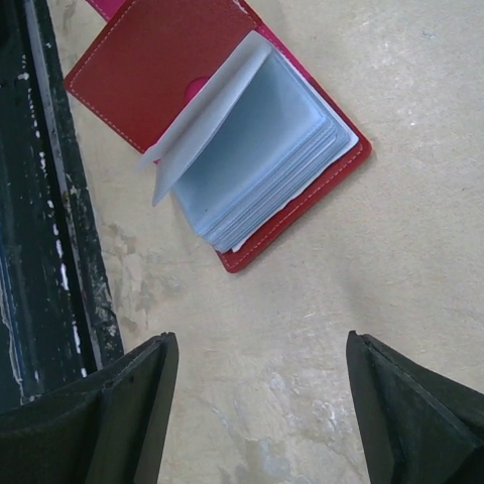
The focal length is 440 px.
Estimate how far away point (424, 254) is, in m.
0.21
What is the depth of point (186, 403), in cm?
26.7
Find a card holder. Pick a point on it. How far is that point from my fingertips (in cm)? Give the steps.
Where the fingertips would meet: pixel (262, 325), depth: about 14.8 cm
Card holder: pixel (166, 45), depth: about 23.8 cm
Forward = object depth - fingertip depth = 23.8 - 14.8 = 9.0 cm
Right of the fingertips: about -5.3 cm
Down from the fingertips: about -13.6 cm
Straight-line distance = sqrt(forward^2 + right^2 + down^2) = sqrt(9.0^2 + (-5.3)^2 + (-13.6)^2) = 17.1 cm
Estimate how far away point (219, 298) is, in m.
0.26
